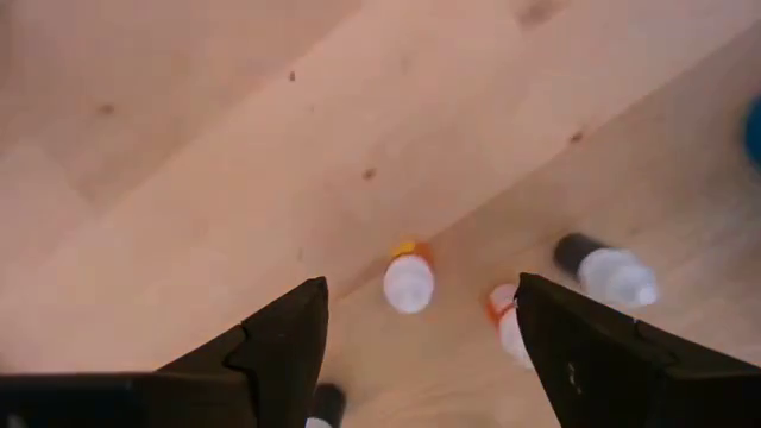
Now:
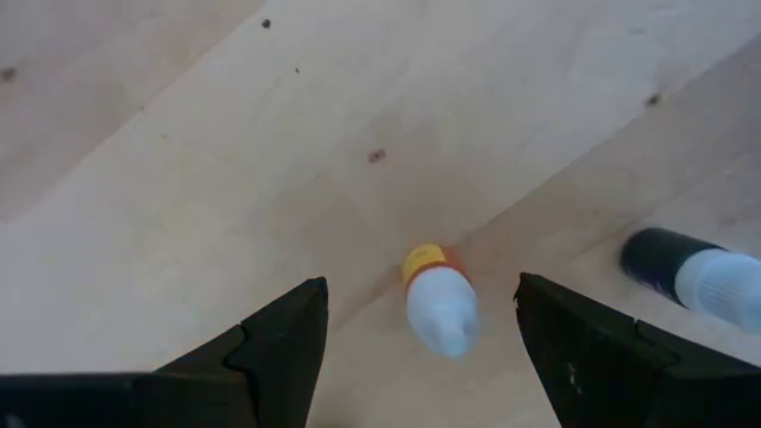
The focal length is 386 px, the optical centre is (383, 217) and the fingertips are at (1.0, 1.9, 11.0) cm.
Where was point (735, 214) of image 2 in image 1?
[638, 225]
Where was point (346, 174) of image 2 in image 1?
[346, 187]
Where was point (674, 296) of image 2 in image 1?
[581, 282]
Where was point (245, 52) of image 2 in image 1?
[275, 98]
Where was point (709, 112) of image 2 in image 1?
[618, 148]
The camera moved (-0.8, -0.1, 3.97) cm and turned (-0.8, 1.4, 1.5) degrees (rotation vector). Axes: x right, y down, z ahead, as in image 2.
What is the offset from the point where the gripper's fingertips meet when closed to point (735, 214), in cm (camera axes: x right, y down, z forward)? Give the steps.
Same point in image 1: (638, 225)
Lens distortion: small
Without the rotation = (638, 225) rotated by (0.8, -1.4, -1.5) degrees = (625, 213)
Shift in x = 625 - 735 = -110 px
Pixels from centre = 625 - 383 = 242 px
Depth = (focal length * move right - pixels from centre * move ahead) / shift = (386 * (-0.8) - 242 * 3.97) / (-110) = (-308.8 - 960.74) / (-110) = -1269.54 / (-110) = 11.5 cm
Right of the camera = (x - centre x) * depth / focal length = (735 - 383) * 11.5 / 386 = 10.5 cm
Down from the camera = (y - centre y) * depth / focal length = (214 - 217) * 11.5 / 386 = -0.1 cm
Offset = (right, down, depth) - fingertips = (10.5, -0.1, 11.5) - (1.0, 1.9, 11.0) = (9.5, -2.0, 0.5) cm
Between the fingers? no
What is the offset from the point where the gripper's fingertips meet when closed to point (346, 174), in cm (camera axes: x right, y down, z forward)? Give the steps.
Same point in image 1: (346, 187)
Lens distortion: small
Without the rotation = (346, 187) rotated by (0.8, -1.4, -1.5) degrees = (336, 183)
Shift in x = 336 - 346 = -10 px
Pixels from centre = 336 - 383 = -47 px
Depth = (focal length * move right - pixels from centre * move ahead) / shift = (386 * (-0.8) - (-47) * 3.97) / (-10) = (-308.8 - (-186.59)) / (-10) = -122.21 / (-10) = 12.2 cm
Right of the camera = (x - centre x) * depth / focal length = (346 - 383) * 12.2 / 386 = -1.2 cm
Down from the camera = (y - centre y) * depth / focal length = (174 - 217) * 12.2 / 386 = -1.4 cm
Offset = (right, down, depth) - fingertips = (-1.2, -1.4, 12.2) - (1.0, 1.9, 11.0) = (-2.2, -3.3, 1.2) cm
Between the fingers? no
